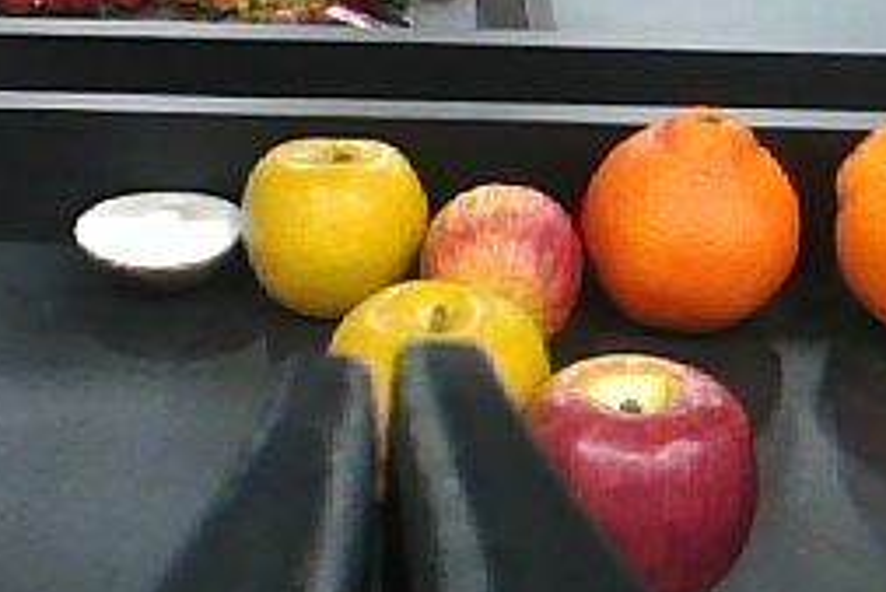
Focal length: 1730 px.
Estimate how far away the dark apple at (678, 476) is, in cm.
55.6
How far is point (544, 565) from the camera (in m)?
0.087
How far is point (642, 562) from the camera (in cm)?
55.6
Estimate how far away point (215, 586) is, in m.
0.085
